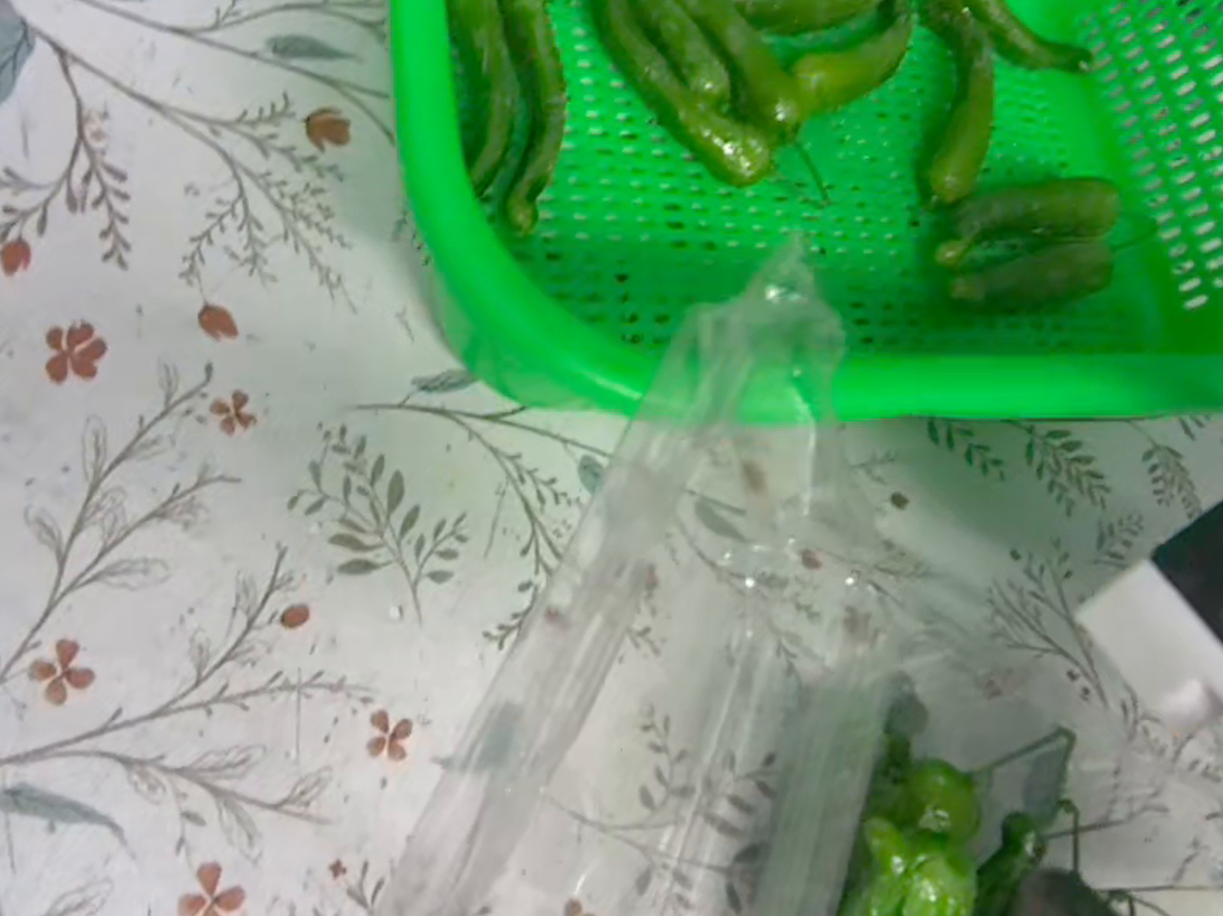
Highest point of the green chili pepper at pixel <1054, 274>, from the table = 0.023 meters
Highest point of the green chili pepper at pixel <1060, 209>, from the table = 0.029 meters
